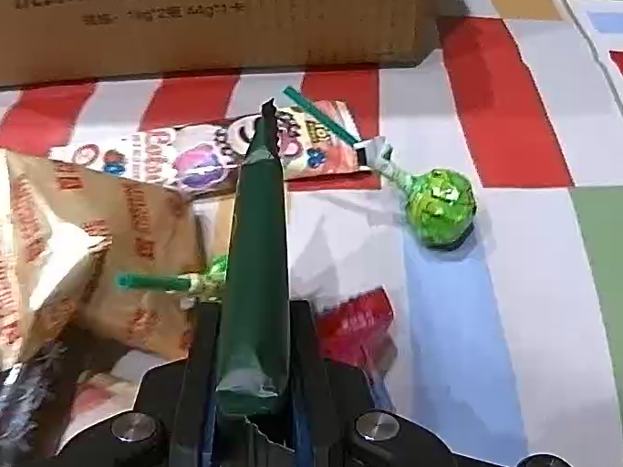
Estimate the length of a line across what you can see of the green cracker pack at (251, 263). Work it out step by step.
Actual size ≈ 1.1 cm
Edges: (225, 263), (287, 263)
Size in the image = 287 − 225 = 62 px
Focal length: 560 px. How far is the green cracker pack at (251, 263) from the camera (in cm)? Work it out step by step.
Distance = focal length × actual size / size in the image = 560 × 1.1 / 62 = 9.9 cm
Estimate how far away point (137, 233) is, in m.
0.155
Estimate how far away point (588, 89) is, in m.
0.231
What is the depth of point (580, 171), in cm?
20.2
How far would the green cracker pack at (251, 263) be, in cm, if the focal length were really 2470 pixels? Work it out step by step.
Distance = focal length × actual size / size in the image = 2470 × 1.1 / 62 = 43.8 cm
